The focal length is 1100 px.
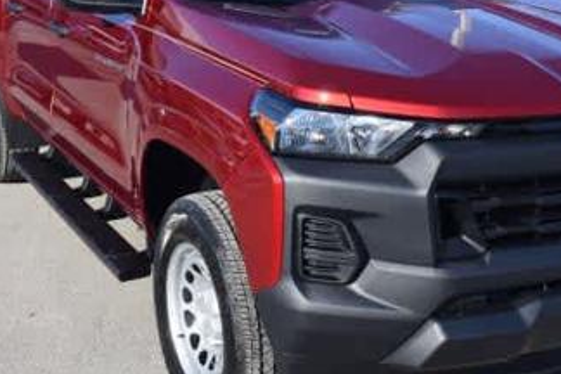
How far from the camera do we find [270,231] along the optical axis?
3.06m

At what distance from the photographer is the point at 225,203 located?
11.4 feet

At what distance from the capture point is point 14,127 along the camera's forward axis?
656 centimetres

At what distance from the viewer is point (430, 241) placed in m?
2.96

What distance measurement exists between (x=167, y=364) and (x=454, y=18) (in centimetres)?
159

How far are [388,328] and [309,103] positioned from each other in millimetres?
663

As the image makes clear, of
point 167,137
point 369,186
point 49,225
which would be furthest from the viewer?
point 49,225

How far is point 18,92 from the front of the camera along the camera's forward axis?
6050 millimetres

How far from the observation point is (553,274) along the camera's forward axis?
308 cm

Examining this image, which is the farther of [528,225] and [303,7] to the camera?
[303,7]

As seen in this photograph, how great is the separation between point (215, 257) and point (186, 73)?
26.1 inches

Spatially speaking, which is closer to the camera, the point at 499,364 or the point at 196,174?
the point at 499,364

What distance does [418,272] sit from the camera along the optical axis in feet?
9.71

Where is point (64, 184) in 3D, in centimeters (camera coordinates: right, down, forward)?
(-112, -1, 576)

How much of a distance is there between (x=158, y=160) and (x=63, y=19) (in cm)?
128

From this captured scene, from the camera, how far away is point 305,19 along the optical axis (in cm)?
374

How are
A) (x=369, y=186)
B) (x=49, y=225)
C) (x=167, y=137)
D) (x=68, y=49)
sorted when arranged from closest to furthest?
(x=369, y=186)
(x=167, y=137)
(x=68, y=49)
(x=49, y=225)

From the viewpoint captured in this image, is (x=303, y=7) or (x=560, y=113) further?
(x=303, y=7)

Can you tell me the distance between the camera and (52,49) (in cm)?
523

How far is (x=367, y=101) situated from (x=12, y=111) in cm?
376

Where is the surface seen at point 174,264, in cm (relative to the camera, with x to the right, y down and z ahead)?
(-36, 26, 380)

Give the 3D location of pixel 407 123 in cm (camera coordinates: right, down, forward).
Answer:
(35, -17, 301)

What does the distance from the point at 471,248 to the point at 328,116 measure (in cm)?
54
